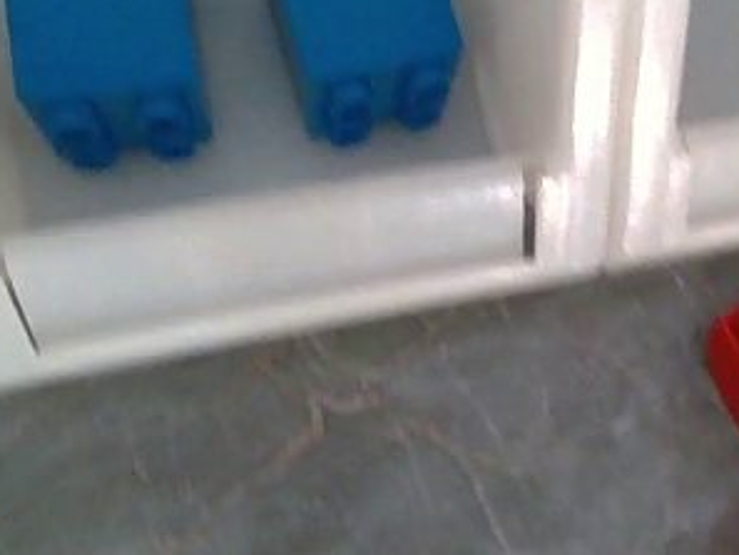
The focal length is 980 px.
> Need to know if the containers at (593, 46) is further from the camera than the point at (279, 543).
No
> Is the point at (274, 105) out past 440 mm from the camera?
No
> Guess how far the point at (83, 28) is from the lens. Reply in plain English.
The camera is 190 mm from the point at (83, 28).
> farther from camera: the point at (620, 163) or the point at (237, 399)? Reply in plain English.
It would be the point at (237, 399).
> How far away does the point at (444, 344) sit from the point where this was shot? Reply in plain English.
Somewhere near 215 mm.
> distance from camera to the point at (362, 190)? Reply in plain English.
Approximately 175 mm.
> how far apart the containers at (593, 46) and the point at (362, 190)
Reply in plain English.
Roughly 47 mm in a straight line.
